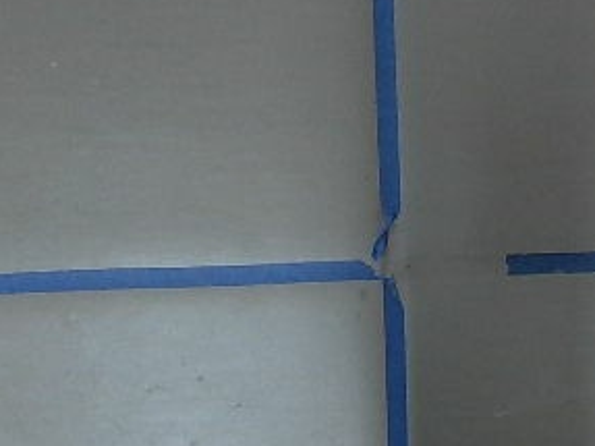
[request] How far does point (326,189) sit from point (419,142) (centimeters)?
[reply] I get 5.1 cm.
[request] Any idea how far point (330,146) is from point (69,426) (centimeters)?
[reply] They're about 19.0 cm apart.
[request] I'd like the distance from the camera to point (69,426). (in centimeters)
[reply] The camera is 48.6 cm from point (69,426).
[request] Distance of point (332,185) from the lens (centimeters)?
[reply] Roughly 47.0 cm from the viewpoint.
